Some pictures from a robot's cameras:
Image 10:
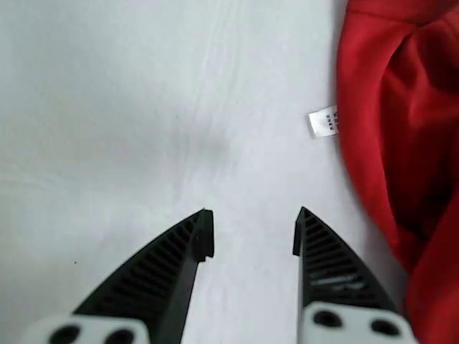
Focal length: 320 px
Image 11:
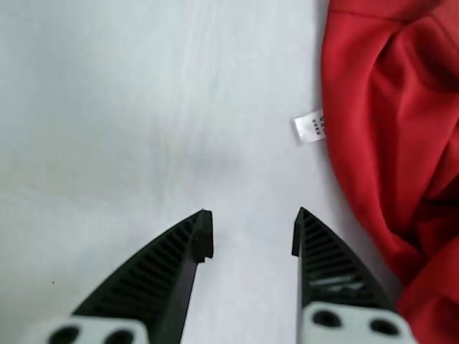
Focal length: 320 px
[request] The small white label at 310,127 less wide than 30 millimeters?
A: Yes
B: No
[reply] A
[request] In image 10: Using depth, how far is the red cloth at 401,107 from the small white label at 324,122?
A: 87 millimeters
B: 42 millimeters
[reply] B
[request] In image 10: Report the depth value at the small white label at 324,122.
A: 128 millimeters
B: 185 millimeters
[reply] B
